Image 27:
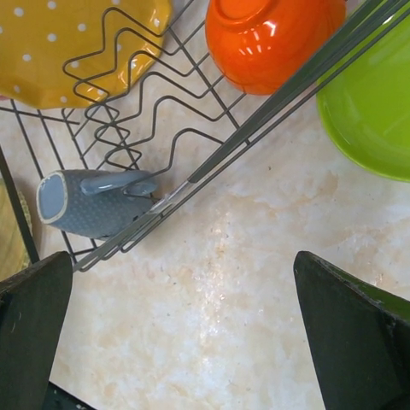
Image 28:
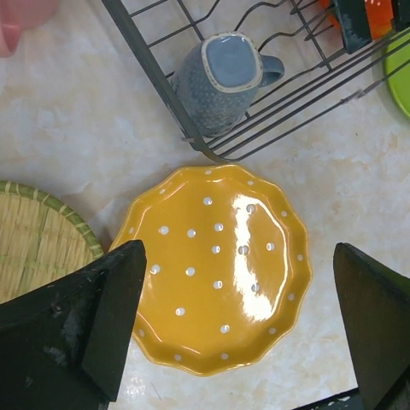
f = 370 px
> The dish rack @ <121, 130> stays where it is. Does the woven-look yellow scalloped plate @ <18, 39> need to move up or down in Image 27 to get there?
Down
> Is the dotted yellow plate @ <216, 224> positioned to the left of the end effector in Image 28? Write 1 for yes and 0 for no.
1
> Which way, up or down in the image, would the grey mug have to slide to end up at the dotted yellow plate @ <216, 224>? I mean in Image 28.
Down
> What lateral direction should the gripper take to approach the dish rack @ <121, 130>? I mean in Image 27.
Left
